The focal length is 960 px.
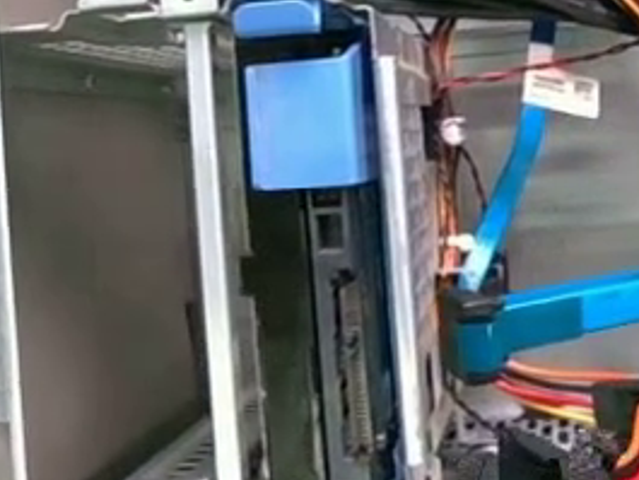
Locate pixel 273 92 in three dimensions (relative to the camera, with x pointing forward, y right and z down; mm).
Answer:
(198, -9, -30)

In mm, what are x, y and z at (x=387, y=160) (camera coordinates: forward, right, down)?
(204, 15, -17)

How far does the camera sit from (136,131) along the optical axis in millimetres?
322

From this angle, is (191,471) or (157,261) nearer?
(191,471)

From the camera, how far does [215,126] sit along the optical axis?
0.674 feet

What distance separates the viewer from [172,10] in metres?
0.199

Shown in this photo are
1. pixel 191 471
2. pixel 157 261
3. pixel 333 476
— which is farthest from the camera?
pixel 157 261

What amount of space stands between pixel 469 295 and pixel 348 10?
0.258 ft

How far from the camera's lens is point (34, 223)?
261 mm

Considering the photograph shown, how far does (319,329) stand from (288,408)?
0.018 m

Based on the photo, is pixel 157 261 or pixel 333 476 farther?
pixel 157 261

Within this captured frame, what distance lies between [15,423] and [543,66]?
16.3 centimetres

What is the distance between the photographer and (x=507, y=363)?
23.8 cm

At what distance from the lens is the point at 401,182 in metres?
0.205

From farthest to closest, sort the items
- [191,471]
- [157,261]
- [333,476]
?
[157,261] > [191,471] > [333,476]

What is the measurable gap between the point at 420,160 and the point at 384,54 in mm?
35

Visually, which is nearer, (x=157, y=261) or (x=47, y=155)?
(x=47, y=155)

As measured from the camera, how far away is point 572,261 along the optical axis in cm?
34.1

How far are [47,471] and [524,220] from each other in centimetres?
17.8

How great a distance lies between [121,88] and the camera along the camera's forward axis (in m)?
0.311

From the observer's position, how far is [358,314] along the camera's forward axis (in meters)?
0.207

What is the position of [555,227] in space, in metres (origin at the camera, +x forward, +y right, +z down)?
(0.341, 0.086, -0.004)

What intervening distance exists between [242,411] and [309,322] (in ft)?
0.081
